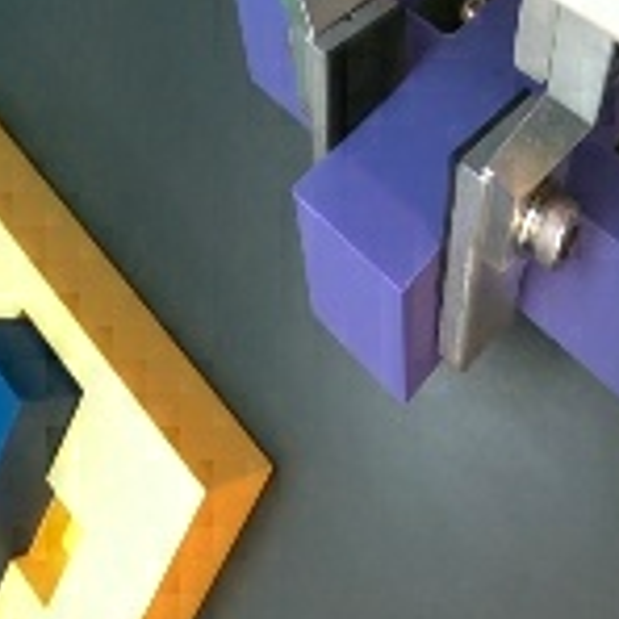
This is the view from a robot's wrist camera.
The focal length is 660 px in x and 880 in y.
Query: What's the camera's distance to the spot at pixel x=491, y=27 in cm? Use a full sentence.
Result: The spot at pixel x=491, y=27 has a depth from the camera of 16.8 cm.
Query: Give the depth of the spot at pixel x=232, y=194 relative to the camera. (Unit: cm) Use a full sentence.
Result: The distance from the camera to the spot at pixel x=232, y=194 is 29.4 cm.
Query: Distance of the spot at pixel x=583, y=612 relative to the spot at pixel x=524, y=110 in cm? Use a full sentence.
Result: The distance from the spot at pixel x=524, y=110 to the spot at pixel x=583, y=612 is 16.0 cm.
